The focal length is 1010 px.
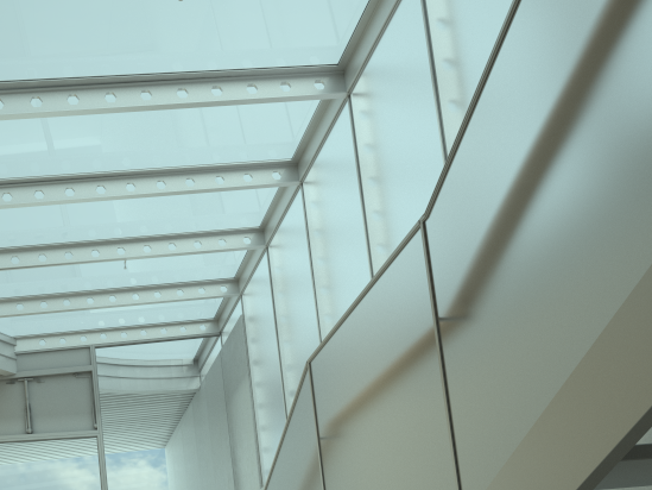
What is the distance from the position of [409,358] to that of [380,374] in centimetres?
31

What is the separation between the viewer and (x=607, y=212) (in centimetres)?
241

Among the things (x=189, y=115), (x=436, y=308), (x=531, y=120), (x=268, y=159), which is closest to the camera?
(x=531, y=120)

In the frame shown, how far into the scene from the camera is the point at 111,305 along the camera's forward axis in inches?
527

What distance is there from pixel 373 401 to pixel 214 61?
17.9ft

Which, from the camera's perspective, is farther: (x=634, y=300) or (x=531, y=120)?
(x=531, y=120)

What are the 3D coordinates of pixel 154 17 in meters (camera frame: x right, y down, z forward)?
(-1.28, -1.62, 8.14)

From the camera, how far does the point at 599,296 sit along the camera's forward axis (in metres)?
2.42

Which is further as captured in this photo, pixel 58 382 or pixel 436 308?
pixel 58 382

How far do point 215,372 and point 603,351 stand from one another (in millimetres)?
13152

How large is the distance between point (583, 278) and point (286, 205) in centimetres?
898

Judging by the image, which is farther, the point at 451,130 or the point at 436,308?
the point at 451,130

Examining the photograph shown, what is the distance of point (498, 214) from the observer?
2937 millimetres

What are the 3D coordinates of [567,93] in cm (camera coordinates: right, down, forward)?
(56, -34, 261)

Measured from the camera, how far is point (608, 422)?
91.1 inches

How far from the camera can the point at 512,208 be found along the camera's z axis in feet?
9.37

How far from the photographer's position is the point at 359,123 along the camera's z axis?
9124 mm

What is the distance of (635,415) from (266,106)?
7.80m

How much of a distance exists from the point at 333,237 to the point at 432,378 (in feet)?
21.4

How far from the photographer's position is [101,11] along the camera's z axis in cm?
793

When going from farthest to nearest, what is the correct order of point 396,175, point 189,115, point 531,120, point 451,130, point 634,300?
point 189,115
point 396,175
point 451,130
point 531,120
point 634,300

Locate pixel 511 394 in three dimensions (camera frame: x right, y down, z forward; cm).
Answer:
(51, 41, 282)

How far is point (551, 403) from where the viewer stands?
256cm
